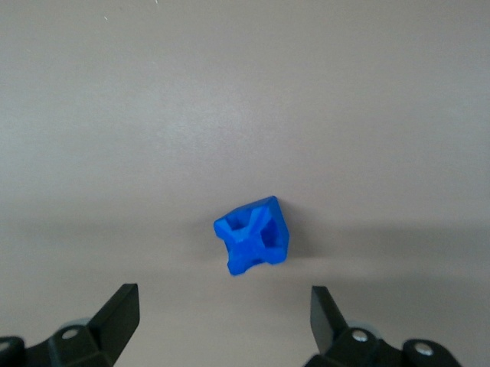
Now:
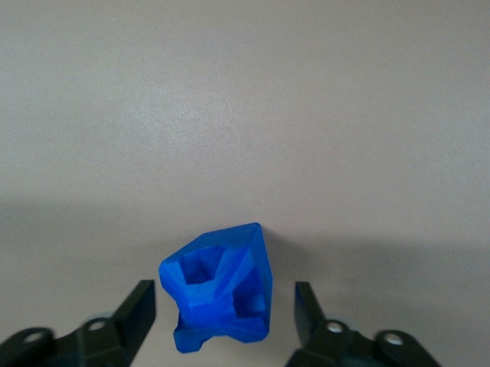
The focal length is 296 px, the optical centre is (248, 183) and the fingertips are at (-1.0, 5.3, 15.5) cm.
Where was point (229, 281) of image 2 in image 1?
[258, 227]
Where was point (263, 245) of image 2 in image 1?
[279, 207]
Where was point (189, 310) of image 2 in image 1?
[236, 245]
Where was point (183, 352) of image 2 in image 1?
[234, 275]
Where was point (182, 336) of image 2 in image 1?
[232, 263]
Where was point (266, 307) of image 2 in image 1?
[283, 243]
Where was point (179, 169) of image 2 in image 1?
[213, 164]
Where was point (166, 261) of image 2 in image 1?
[217, 220]
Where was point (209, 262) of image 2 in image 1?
[243, 219]
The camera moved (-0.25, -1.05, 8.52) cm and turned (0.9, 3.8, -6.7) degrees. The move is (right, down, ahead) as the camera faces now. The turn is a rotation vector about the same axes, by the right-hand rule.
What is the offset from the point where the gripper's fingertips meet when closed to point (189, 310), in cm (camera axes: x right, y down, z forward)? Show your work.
Same point in image 1: (236, 245)
Lens distortion: small
With the camera's turn undone = (236, 245) rotated by (-0.9, -3.8, 6.7) degrees = (209, 247)
Parallax in y = 247 - 310 = -63 px
Pixels from centre = 247 - 183 = 64 px
Depth = (focal length * move down - pixels from centre * move ahead) / parallax = (296 * (-1.05) - 64 * 8.52) / (-63) = (-310.8 - 545.28) / (-63) = -856.08 / (-63) = 13.6 cm
Right of the camera = (x - centre x) * depth / focal length = (189 - 248) * 13.6 / 296 = -2.7 cm
Down from the camera = (y - centre y) * depth / focal length = (310 - 183) * 13.6 / 296 = 5.8 cm
From the fingertips = (right, down, depth) - fingertips = (-2.7, 5.8, 13.6) - (-1.0, 5.3, 15.5) = (-1.7, 0.5, -1.9) cm
Would the fingertips close on that exact spot? yes
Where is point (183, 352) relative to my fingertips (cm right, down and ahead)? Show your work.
Same point in image 1: (234, 275)
Lens distortion: small
With the camera's turn undone = (234, 275) rotated by (-0.9, -3.8, 6.7) degrees = (203, 277)
Parallax in y = 277 - 352 = -75 px
Pixels from centre = 277 - 183 = 94 px
Depth = (focal length * move down - pixels from centre * move ahead) / parallax = (296 * (-1.05) - 94 * 8.52) / (-75) = (-310.8 - 800.88) / (-75) = -1111.68 / (-75) = 14.8 cm
Right of the camera = (x - centre x) * depth / focal length = (183 - 248) * 14.8 / 296 = -3.2 cm
Down from the camera = (y - centre y) * depth / focal length = (352 - 183) * 14.8 / 296 = 8.5 cm
From the fingertips = (right, down, depth) - fingertips = (-3.2, 8.5, 14.8) - (-1.0, 5.3, 15.5) = (-2.2, 3.2, -0.7) cm
Would the fingertips close on that exact spot? no
